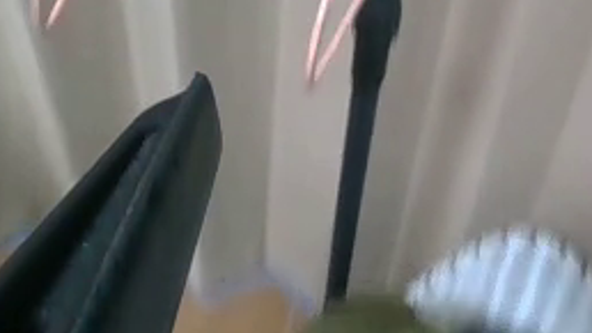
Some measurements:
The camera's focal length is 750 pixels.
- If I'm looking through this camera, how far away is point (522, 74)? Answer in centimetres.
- 86 centimetres
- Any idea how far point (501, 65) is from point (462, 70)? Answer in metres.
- 0.05 metres
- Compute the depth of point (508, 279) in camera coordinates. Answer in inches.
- 34 inches
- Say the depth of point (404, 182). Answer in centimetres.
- 104 centimetres
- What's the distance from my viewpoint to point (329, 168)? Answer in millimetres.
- 1044 millimetres
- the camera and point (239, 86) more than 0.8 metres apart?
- Yes
